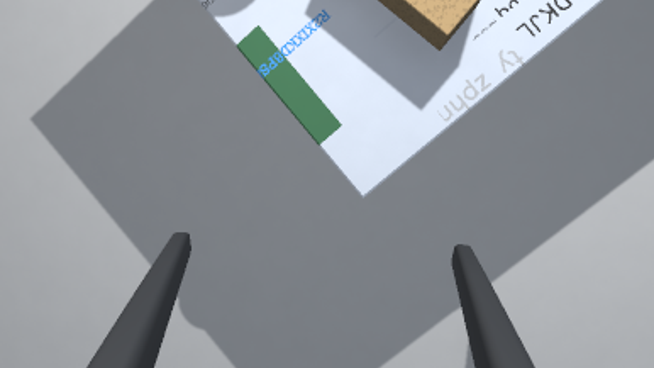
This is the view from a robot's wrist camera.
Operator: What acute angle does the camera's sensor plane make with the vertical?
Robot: 83°
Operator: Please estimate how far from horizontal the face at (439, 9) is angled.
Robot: 0°
